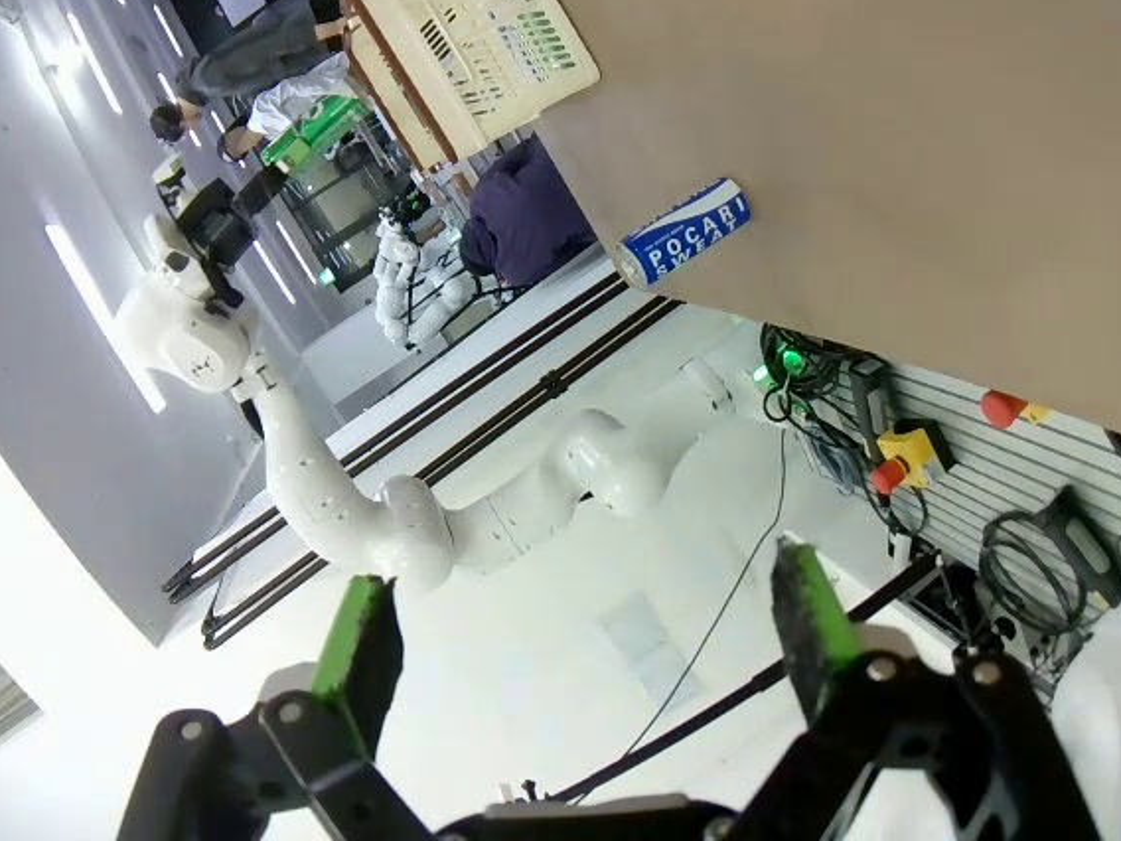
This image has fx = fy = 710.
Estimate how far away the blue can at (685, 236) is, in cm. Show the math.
Physical size ≈ 4.9 cm
Edge pixels: (669, 211), (697, 254)
Size in the image = √((697 − 669)² + (254 − 211)²) = 51 px
Depth = focal length × physical size ÷ size in the image = 710 × 4.9 ÷ 51 = 68.2 cm
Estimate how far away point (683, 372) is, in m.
1.132
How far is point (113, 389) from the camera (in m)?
2.702
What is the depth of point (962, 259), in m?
0.443
